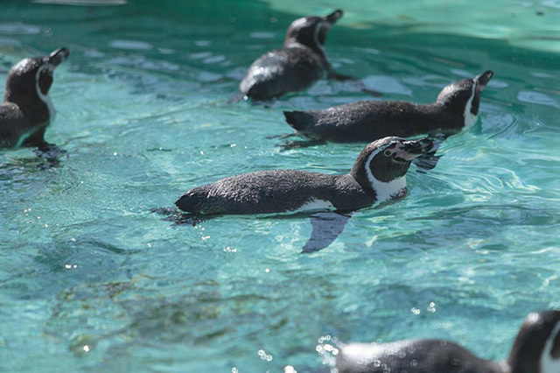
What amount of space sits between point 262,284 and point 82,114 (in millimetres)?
6227

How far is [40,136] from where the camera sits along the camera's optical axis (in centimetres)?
1304

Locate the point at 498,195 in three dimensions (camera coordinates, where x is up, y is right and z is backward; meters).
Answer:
(-0.06, 1.39, -10.35)

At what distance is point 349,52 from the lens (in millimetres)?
16965

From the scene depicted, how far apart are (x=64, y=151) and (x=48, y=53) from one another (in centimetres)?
549

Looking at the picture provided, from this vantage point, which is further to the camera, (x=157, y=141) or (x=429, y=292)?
(x=157, y=141)

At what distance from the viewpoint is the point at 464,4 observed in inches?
794

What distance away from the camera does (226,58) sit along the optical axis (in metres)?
16.8

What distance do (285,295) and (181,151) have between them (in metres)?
4.28

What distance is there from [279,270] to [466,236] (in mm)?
1226

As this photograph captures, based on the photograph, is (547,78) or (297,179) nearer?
(297,179)

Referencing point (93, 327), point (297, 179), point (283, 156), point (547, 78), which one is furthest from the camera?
point (547, 78)

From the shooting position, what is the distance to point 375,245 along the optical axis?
29.3 feet

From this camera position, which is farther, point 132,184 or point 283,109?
point 283,109

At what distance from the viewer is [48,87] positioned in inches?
547

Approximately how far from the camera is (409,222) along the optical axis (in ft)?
31.3

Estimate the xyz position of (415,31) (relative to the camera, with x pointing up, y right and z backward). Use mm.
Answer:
(1713, 1500, -18021)

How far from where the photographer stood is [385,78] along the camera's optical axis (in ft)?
50.0

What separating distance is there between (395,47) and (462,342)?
10.1 meters

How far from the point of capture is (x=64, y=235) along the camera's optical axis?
9.28m

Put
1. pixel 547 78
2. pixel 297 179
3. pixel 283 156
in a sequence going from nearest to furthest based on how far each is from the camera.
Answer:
1. pixel 297 179
2. pixel 283 156
3. pixel 547 78

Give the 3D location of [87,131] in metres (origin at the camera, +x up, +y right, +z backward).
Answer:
(0.44, -1.56, -13.12)

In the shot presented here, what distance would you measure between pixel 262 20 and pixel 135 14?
1791 millimetres
